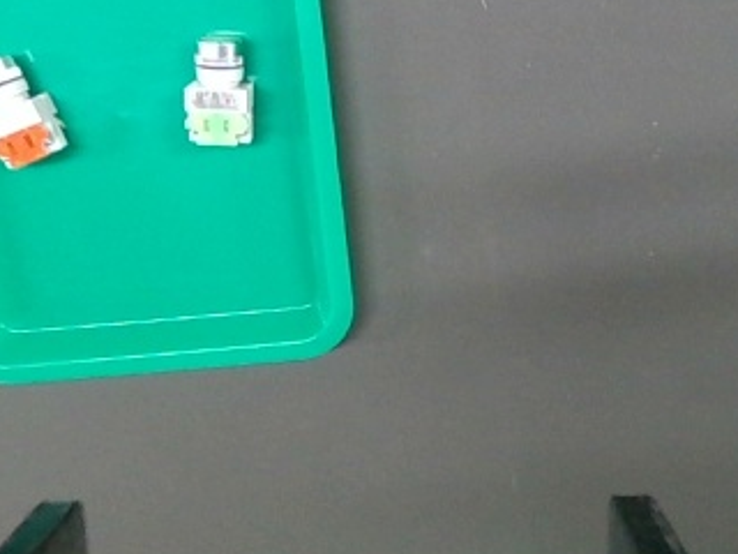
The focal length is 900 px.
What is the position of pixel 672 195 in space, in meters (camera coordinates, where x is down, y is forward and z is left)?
(-0.053, 0.569, -0.197)

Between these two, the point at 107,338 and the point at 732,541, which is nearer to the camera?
the point at 107,338

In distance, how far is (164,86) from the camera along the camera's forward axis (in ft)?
1.82

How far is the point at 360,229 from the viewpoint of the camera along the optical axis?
583 mm

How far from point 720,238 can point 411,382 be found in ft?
0.75

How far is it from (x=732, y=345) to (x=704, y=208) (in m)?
0.10

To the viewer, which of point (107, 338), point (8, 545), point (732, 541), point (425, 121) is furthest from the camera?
point (732, 541)

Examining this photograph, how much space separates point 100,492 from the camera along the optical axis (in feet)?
2.16

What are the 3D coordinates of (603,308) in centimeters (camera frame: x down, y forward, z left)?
(2.0, 59.8, -15.8)

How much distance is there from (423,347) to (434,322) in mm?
20

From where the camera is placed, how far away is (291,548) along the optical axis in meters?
0.67

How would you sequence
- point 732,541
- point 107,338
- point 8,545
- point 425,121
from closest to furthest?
point 8,545 < point 425,121 < point 107,338 < point 732,541

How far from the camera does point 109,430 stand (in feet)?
2.10

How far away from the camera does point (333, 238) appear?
0.56 m

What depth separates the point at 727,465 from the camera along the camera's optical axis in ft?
2.10

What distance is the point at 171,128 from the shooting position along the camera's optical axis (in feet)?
1.84

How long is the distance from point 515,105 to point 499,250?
0.316 feet

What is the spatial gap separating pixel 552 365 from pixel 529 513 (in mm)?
119

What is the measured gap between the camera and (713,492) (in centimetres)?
64.7

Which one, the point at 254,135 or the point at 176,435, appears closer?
the point at 254,135

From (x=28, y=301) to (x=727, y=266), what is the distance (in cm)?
46.6

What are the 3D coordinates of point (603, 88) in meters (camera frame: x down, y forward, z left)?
(-0.118, 0.546, -0.146)

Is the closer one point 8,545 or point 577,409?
point 8,545
